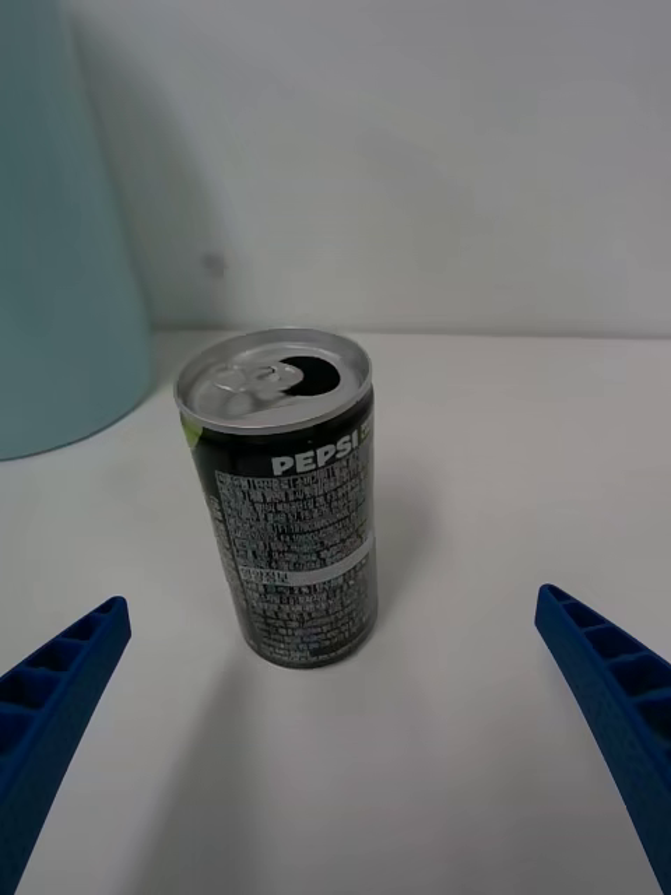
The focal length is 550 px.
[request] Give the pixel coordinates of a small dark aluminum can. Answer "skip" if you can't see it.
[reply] (284, 494)
